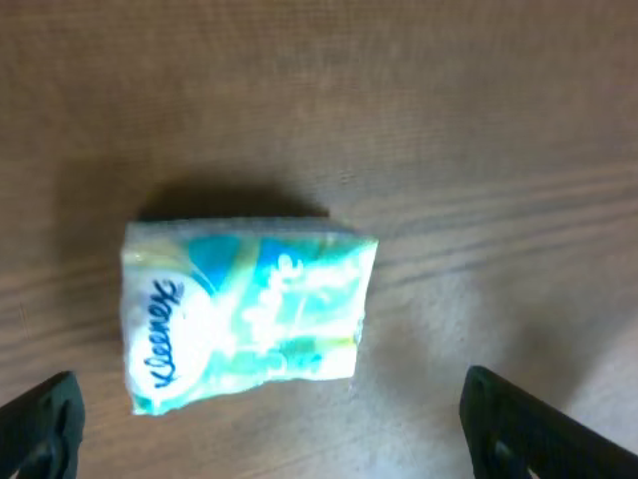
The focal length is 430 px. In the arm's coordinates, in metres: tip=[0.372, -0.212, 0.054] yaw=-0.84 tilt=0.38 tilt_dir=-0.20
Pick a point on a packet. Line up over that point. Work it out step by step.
Packet: pixel (242, 306)
Spot straight below the gripper: (236, 330)
Error right in the image ≈ 0.002 m
Error up in the image ≈ 0.008 m
Image right, in the arm's axes = (cos(yaw), sin(yaw)) = (cos(-0.84), sin(-0.84)) = (0.667, -0.745)
Image up, in the arm's axes = (-sin(yaw), cos(yaw)) = (0.745, 0.667)
Move = error right × image right + error up × image up = 0.002 × (0.667, -0.745) + 0.008 × (0.745, 0.667) = (0.007, 0.004) m
New position = tip + move = (0.372, -0.212) + (0.007, 0.004) = (0.379, -0.208) m
Length of the move = √(0.007² + 0.004²) = 0.008 m
Already lined up (within 0.02 m)? 0.008 < 0.02, so yes
